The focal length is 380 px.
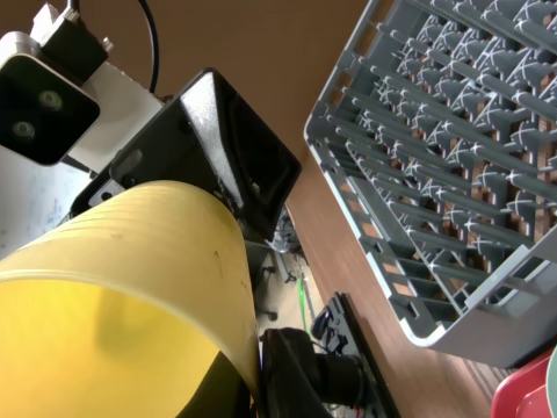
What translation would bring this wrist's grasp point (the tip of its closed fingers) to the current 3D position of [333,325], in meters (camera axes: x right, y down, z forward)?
(0.094, 0.154, 0.520)

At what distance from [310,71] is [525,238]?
21.68 inches

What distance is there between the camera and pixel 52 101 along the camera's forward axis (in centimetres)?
15.3

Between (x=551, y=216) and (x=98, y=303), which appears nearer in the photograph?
(x=98, y=303)

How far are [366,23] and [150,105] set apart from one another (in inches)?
18.86

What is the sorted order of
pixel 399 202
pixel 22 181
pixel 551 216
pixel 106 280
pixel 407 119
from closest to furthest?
pixel 106 280, pixel 551 216, pixel 399 202, pixel 407 119, pixel 22 181

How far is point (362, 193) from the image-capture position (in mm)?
562

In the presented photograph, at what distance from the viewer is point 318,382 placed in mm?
476

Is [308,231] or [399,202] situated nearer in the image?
[399,202]

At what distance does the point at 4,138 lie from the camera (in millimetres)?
151

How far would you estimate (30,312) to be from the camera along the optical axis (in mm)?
102

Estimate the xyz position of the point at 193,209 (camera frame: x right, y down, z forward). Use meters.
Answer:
(-0.026, 0.000, 0.114)

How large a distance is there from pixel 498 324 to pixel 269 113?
0.61 metres

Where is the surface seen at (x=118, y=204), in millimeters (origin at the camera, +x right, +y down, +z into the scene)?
(-46, -1, 106)

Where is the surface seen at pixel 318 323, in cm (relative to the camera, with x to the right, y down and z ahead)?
(6.6, 19.3, 64.0)

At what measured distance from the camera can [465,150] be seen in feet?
1.47

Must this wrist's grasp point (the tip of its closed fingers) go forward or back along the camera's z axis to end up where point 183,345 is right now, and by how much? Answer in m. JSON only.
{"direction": "forward", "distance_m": 0.031}

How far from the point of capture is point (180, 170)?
183mm

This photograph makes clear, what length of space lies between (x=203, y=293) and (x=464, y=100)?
48.9cm

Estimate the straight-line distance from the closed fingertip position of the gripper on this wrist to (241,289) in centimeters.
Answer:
1.5

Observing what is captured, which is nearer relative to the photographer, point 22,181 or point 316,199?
point 316,199

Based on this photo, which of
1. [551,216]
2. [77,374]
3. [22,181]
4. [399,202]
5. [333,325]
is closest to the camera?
[77,374]

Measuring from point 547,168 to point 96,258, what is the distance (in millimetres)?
422

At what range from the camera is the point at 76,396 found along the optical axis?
0.353 feet

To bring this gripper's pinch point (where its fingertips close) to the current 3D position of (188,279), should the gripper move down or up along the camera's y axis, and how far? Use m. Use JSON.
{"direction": "up", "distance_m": 0.020}

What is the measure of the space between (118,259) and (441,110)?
19.58 inches

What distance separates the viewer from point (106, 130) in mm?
233
